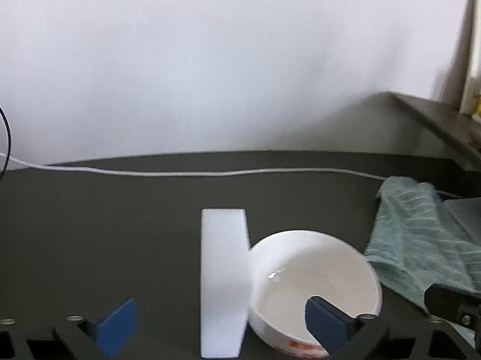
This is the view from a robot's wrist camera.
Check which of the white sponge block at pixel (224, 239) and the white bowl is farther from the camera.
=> The white bowl.
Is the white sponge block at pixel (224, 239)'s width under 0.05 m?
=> Yes.
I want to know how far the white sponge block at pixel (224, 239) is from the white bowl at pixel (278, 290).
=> ~0.093 m.
